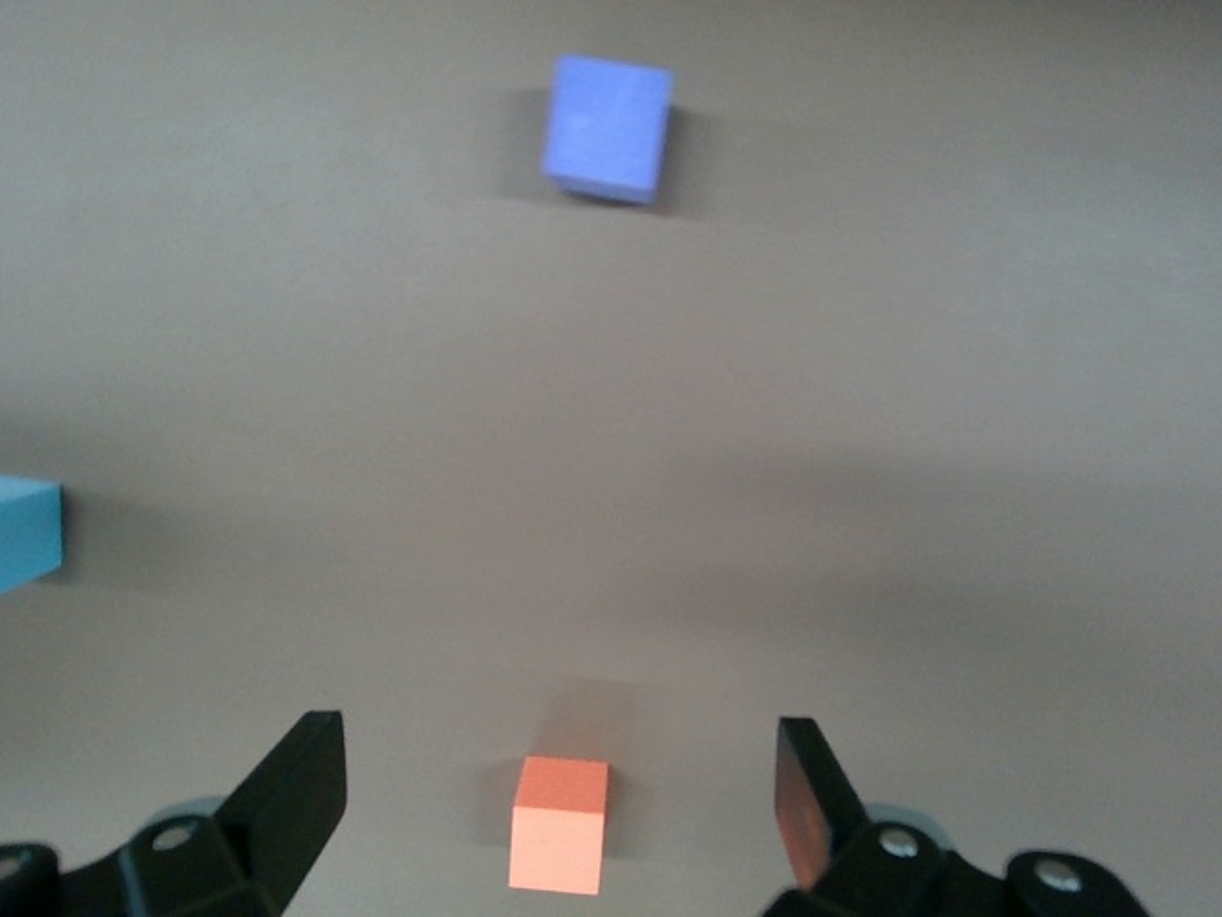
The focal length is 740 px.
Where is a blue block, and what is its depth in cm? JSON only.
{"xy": [608, 106], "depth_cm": 38.6}
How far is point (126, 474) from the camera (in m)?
0.494
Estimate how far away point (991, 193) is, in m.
0.447
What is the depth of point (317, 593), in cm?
51.1
